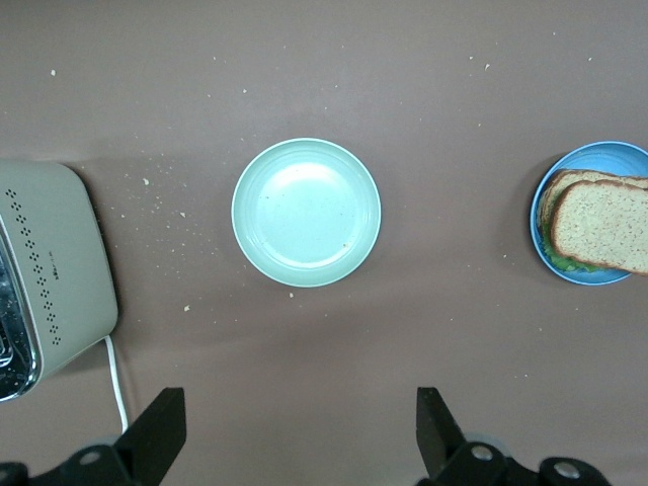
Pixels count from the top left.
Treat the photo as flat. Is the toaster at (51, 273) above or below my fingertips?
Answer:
above
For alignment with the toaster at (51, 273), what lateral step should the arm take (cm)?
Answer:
28.4 cm left
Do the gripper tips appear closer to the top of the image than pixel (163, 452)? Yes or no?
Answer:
yes
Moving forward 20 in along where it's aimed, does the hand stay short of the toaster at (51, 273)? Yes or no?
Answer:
no
